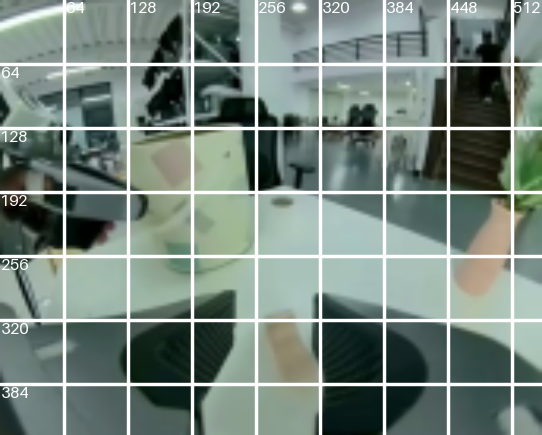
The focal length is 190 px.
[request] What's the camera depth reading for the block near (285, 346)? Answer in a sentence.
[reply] The depth of the block near (285, 346) is 0.17 meters.
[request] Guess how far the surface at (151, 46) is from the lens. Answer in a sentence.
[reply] The surface at (151, 46) sits 2.63 meters from the camera.
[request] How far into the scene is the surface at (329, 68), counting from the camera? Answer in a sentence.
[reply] The distance from the camera to the surface at (329, 68) is 4.85 meters.
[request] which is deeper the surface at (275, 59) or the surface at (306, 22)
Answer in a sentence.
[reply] Between the surface at (306, 22) and the surface at (275, 59), the one that lies farther from the camera is the surface at (306, 22).
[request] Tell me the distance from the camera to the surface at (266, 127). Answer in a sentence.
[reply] From the viewpoint of this photo, the surface at (266, 127) is 1.29 meters away.
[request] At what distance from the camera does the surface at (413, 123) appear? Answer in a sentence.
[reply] The photo places the surface at (413, 123) at a depth of 2.00 meters.
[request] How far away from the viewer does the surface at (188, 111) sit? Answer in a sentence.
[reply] The camera is separated from the surface at (188, 111) by 1.22 meters.
